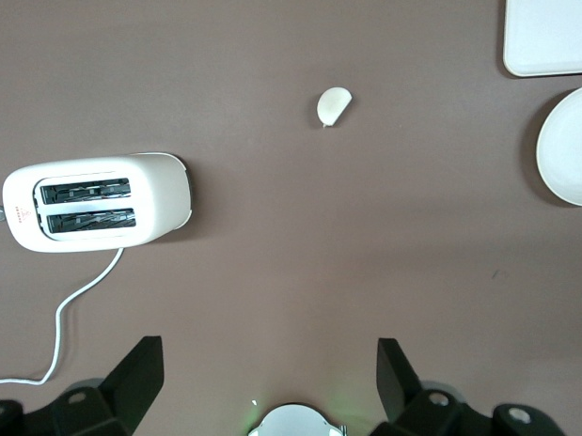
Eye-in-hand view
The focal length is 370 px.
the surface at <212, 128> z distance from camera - 24.9 in
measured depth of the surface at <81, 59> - 24.5 in
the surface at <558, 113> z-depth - 23.3 in
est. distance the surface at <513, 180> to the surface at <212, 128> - 20.8 in
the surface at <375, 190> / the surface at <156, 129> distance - 15.6 in
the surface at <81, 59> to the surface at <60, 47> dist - 1.6 in
